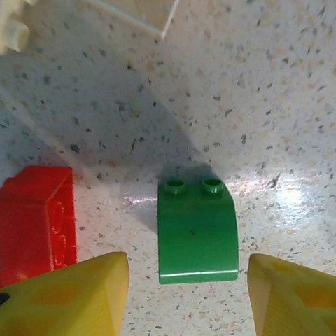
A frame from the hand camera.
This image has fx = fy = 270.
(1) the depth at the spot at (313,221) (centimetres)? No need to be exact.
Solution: That's 14 cm.
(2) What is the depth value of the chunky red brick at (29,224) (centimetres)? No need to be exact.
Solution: Roughly 10 cm.
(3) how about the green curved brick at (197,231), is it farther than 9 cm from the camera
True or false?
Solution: True.
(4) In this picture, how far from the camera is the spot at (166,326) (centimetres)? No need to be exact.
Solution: About 16 cm.
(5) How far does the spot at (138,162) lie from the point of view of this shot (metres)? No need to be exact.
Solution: Around 0.12 m.
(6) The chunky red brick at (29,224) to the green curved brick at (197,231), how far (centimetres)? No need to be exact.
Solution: Around 6 cm, point to point.
